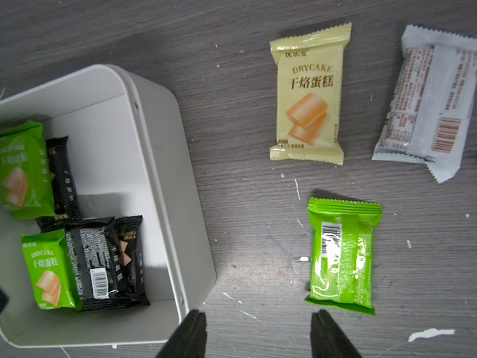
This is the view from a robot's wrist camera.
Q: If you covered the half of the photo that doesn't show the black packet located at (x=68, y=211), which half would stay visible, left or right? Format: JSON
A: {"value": "left"}
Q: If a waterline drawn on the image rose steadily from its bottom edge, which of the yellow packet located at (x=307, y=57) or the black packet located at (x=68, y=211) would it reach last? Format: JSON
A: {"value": "the yellow packet"}
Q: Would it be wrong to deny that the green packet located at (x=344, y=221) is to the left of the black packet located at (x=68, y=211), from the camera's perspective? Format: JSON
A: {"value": "no"}
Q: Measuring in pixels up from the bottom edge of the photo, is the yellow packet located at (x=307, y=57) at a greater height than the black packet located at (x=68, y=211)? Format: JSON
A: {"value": "yes"}
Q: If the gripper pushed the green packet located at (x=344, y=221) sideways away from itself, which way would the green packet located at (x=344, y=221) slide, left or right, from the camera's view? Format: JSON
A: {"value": "right"}
